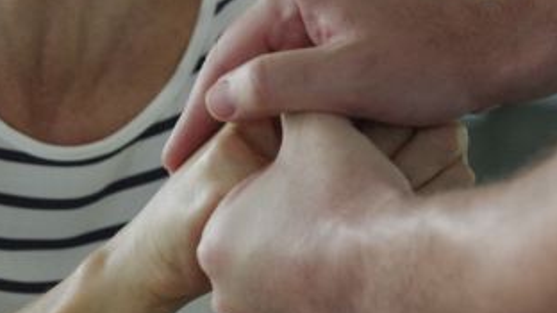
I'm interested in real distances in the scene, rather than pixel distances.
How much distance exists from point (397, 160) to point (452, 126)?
48 mm

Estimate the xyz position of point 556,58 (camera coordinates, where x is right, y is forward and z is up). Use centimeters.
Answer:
(18, 109, 6)

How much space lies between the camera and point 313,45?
107 cm

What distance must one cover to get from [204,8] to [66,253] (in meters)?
0.22

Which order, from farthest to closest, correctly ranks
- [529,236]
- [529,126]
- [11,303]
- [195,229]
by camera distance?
[529,126], [11,303], [195,229], [529,236]

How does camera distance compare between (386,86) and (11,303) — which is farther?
(11,303)

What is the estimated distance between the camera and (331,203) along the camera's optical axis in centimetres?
82

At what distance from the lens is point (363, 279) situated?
755mm

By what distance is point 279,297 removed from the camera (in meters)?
0.82

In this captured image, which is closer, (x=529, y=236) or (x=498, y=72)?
(x=529, y=236)

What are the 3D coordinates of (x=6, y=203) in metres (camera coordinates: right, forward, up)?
(-0.20, 1.28, -0.03)

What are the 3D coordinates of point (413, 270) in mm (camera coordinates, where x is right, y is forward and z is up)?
(58, 726, -49)

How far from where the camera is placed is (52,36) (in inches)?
51.6

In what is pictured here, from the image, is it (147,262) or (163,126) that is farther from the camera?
(163,126)

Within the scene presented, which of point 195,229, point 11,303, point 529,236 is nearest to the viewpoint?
point 529,236

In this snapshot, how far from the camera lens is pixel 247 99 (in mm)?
1005

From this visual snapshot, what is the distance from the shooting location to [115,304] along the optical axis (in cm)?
101

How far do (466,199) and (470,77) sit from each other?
358 millimetres

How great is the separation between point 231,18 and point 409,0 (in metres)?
0.29

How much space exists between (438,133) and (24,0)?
0.40 m

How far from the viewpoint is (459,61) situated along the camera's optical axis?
106cm

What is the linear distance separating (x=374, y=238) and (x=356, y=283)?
0.07 feet

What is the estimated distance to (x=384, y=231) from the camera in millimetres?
752
